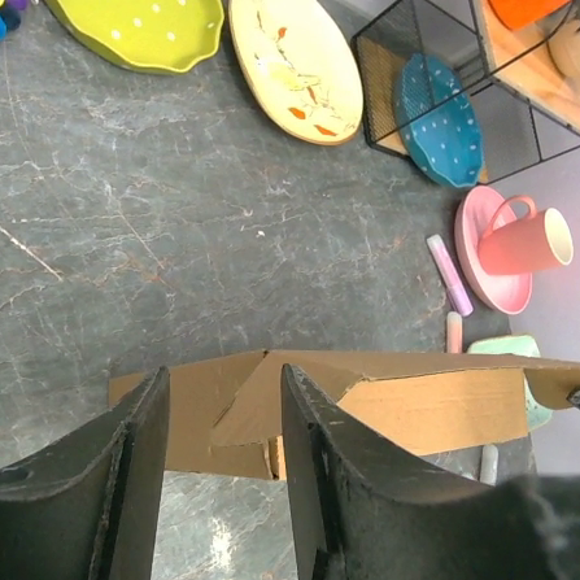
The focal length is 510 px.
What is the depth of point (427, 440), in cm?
30.6
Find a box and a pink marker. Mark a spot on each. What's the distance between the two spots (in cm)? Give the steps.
Box: at (435, 402), depth ≈ 31.3 cm
Pink marker: at (458, 295), depth ≈ 68.4 cm
Gap in the image plane ≈ 19.8 cm
Depth gap = 68.4 − 31.3 = 37.1 cm
Distance = √(gap in the image plane² + depth gap²) = √(19.8² + 37.1²) = 42.1 cm
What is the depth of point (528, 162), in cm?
79.0
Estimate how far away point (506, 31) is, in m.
0.563
